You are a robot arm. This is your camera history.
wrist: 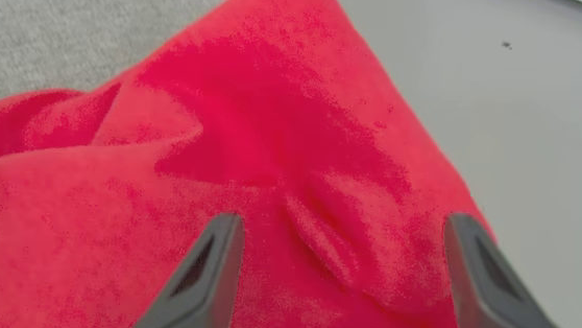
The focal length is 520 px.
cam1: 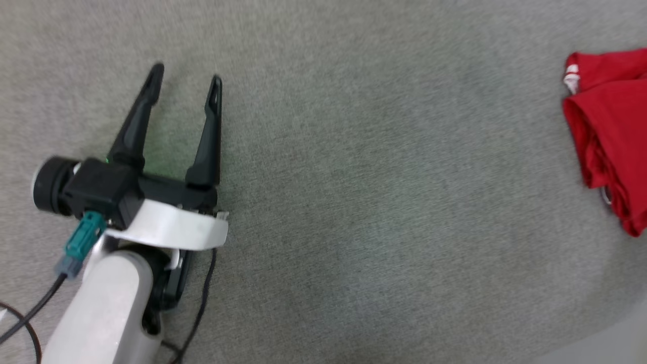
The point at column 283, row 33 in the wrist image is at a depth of 14.7cm.
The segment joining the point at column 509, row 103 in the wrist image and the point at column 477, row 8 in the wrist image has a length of 17.0cm.
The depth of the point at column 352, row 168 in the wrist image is 13.9cm.
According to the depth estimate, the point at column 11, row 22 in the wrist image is 18.2cm from the camera.
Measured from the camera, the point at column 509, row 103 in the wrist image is 71.4cm away.
